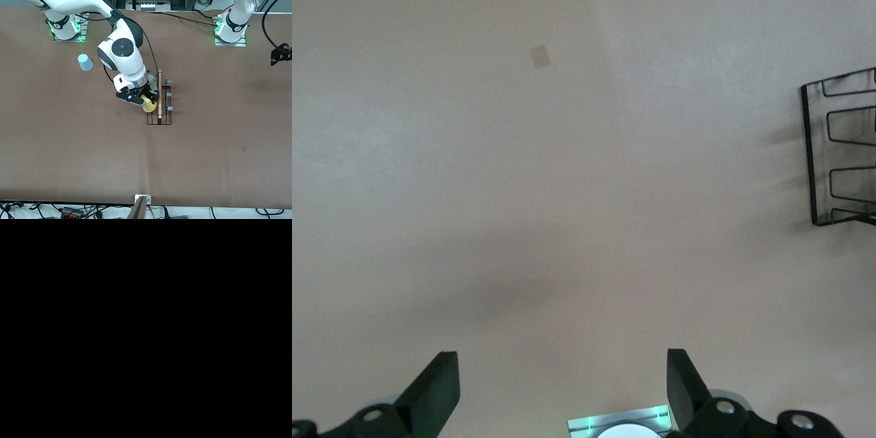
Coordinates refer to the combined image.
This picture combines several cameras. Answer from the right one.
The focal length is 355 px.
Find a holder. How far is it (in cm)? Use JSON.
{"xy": [816, 154], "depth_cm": 56.1}
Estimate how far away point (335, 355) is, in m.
0.65
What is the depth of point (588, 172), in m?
0.57
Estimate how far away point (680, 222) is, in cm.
58.8
